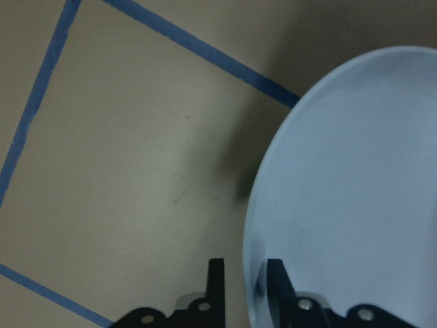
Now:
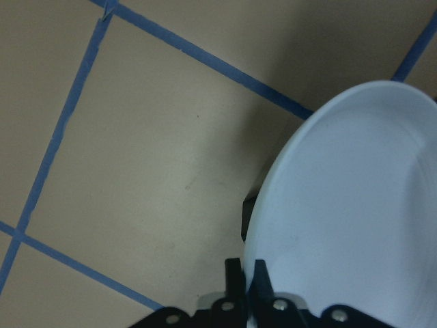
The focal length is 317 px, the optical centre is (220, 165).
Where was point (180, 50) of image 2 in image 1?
[166, 36]
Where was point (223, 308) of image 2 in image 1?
on the gripper
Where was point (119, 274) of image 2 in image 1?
[95, 302]
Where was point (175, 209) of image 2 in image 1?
[160, 227]
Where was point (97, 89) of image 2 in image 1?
[66, 84]
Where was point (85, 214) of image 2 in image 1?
[54, 233]
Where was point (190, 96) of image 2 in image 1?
[179, 92]
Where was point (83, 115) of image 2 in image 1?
[50, 115]
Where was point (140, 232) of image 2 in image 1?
[119, 254]
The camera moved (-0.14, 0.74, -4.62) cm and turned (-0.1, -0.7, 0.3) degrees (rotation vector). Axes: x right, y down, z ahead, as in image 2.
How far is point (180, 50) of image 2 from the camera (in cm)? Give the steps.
In image 1: (166, 36)
Lens distortion: small
Corrected for the turn = (166, 36) rotated by (0.1, 0.7, -0.3) degrees = (169, 36)
Disparity in y = 36 - 50 = -14 px
Pixels from centre = 36 - 165 = -129 px
Depth = (focal length · move down - pixels from centre · move ahead) / disparity = (317 · 0.74 - (-129) · (-4.62)) / (-14) = (234.58 - 595.98) / (-14) = -361.4 / (-14) = 25.8 cm
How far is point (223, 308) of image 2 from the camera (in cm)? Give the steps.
In image 1: it moves with the camera, so can't triangulate
Depth ≈ 11.1 cm
